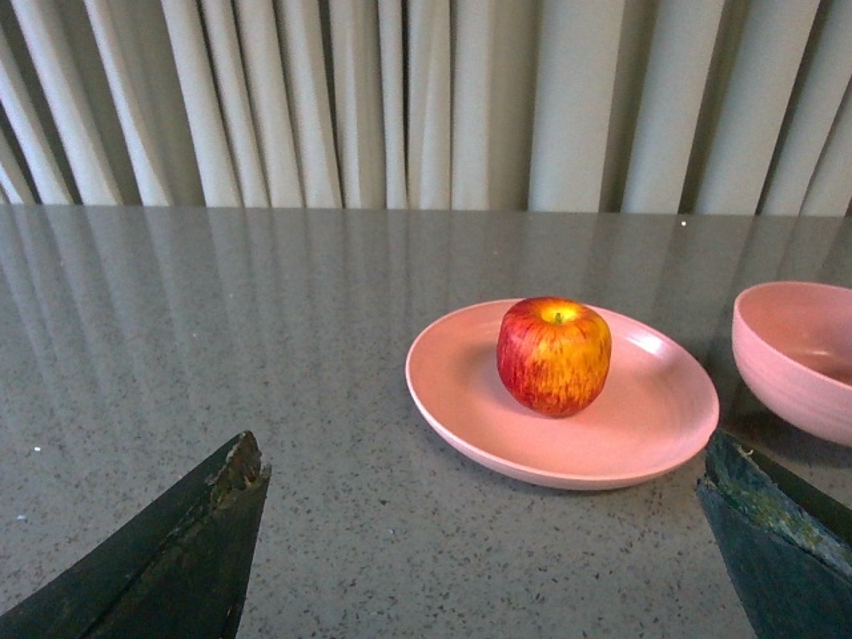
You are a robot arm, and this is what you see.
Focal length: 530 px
Query: Estimate how far the apple sits to the left or right of the gripper tips.
Options: right: 7 centimeters | left: 7 centimeters
Result: right: 7 centimeters
